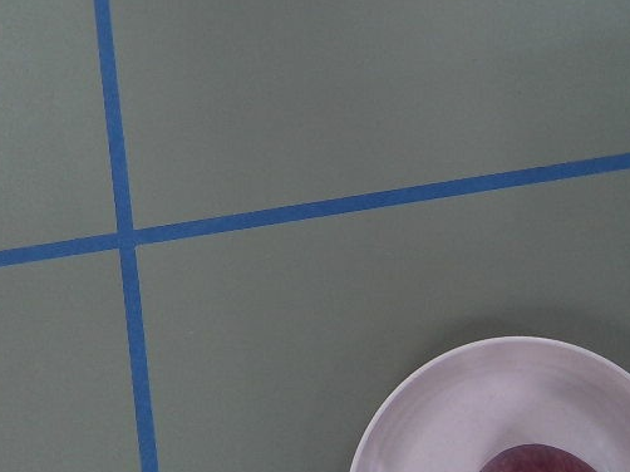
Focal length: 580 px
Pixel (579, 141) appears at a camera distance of 36.6 cm.
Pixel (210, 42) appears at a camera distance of 39.0 cm.
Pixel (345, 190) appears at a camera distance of 37.2 cm.
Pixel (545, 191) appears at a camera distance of 36.4 cm.
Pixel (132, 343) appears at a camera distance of 36.8 cm.
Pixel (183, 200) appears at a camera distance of 37.8 cm.
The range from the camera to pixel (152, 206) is 37.9 cm.
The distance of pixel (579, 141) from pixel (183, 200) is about 25.7 cm.
